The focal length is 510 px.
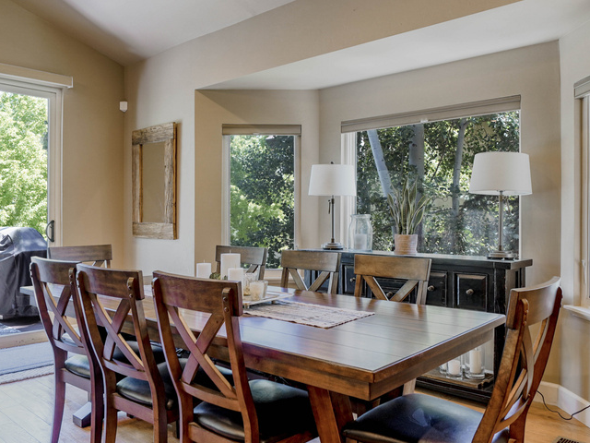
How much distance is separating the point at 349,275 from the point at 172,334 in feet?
6.40

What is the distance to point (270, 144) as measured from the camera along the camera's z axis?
15.0 ft

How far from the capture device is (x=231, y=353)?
5.16 feet

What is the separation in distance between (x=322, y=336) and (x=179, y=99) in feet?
11.2

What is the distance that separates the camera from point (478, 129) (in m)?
3.59

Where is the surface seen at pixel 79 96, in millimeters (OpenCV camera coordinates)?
(-2056, -1197, 4901)

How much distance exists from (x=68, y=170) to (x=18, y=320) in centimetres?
142

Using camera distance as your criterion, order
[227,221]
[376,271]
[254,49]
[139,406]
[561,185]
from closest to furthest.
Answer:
1. [139,406]
2. [376,271]
3. [561,185]
4. [254,49]
5. [227,221]

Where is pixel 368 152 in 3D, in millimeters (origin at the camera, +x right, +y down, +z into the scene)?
(615, -575, 4233)

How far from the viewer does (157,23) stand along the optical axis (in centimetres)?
433

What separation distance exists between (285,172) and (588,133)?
7.95 feet

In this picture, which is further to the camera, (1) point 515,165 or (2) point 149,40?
(2) point 149,40

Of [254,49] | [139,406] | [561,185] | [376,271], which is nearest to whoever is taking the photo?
[139,406]

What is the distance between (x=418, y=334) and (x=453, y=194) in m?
2.17

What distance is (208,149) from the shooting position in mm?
4478

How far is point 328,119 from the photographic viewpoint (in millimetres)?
4415

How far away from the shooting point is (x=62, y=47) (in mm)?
4768

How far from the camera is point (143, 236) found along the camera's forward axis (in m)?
5.00

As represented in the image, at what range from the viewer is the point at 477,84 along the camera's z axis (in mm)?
3471

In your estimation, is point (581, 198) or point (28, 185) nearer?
point (581, 198)

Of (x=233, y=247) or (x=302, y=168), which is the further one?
(x=302, y=168)

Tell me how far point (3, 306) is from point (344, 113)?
337 centimetres

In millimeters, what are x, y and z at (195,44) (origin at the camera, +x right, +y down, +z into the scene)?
(-862, -1543, 4443)
